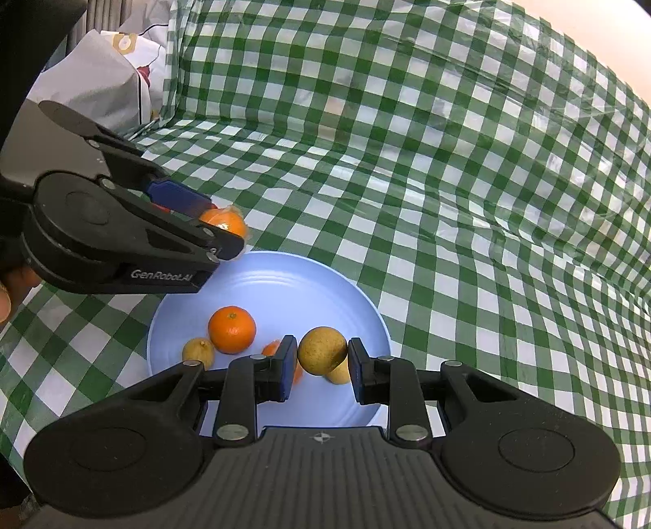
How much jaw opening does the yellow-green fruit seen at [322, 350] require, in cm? about 2.5 cm
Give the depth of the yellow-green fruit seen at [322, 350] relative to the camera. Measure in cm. about 13.6 cm
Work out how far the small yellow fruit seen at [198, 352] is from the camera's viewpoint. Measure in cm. about 21.1 cm
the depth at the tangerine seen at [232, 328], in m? about 0.223 m
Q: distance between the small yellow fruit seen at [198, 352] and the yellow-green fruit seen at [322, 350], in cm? about 12.3 cm
